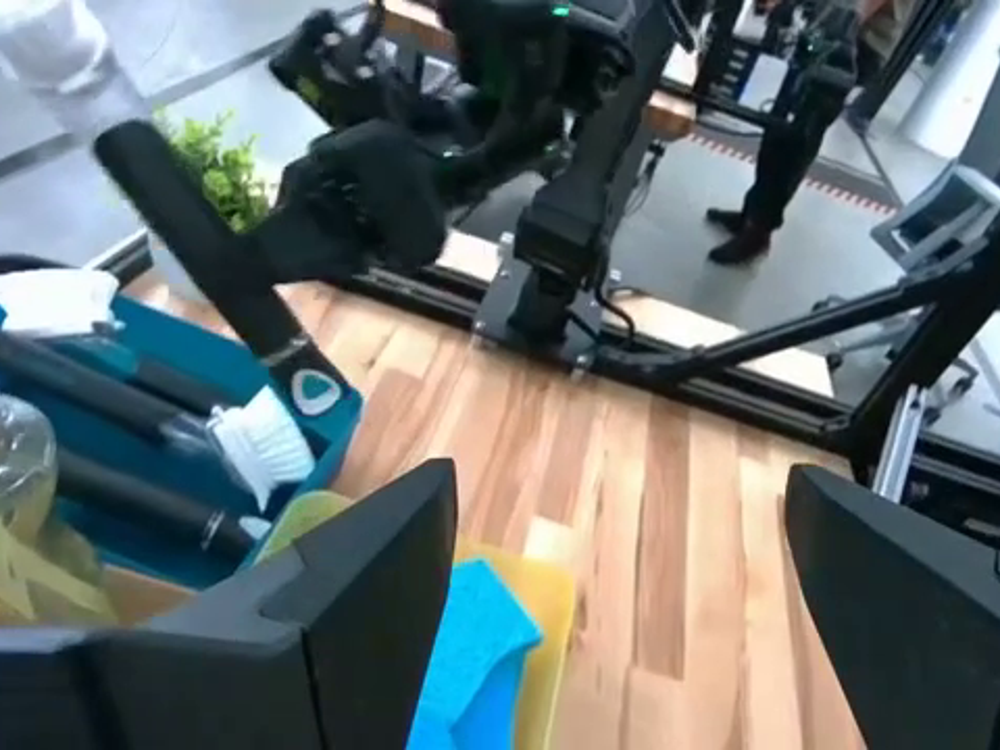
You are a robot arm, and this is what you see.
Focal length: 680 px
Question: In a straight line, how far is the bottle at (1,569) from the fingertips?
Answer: 28 cm

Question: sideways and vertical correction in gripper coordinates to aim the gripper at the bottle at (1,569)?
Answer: left: 24 cm, down: 10 cm

